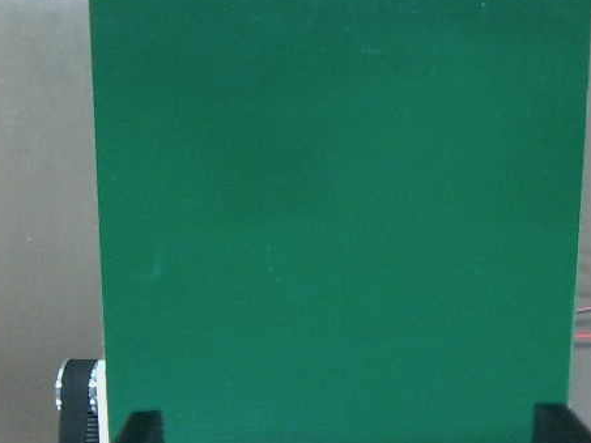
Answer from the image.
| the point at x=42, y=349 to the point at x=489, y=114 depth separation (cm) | 8.8 |
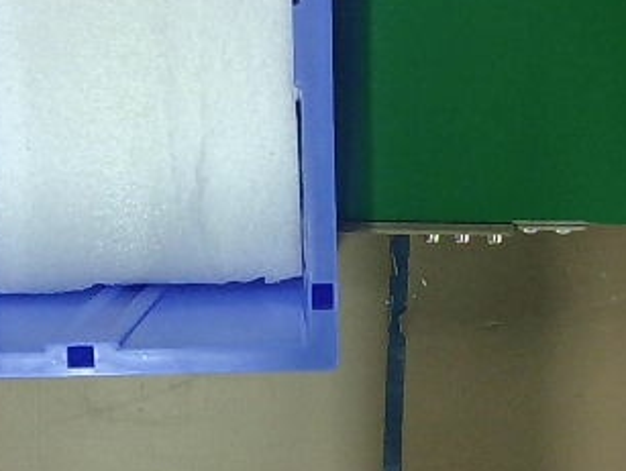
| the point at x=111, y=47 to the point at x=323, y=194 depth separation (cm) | 9.4 |
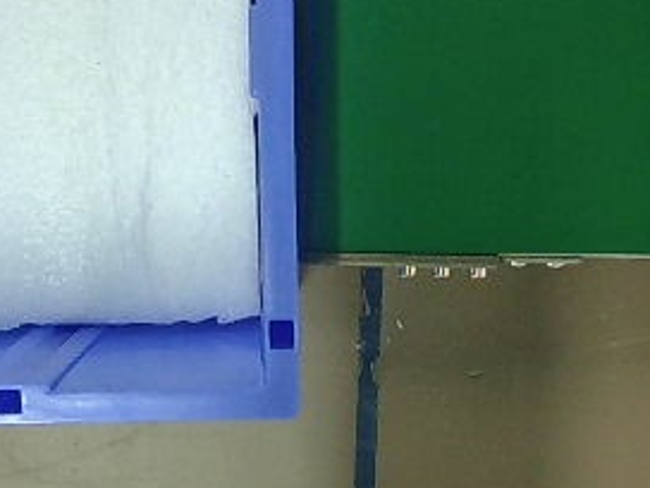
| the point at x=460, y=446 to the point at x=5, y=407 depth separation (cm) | 15.6 |
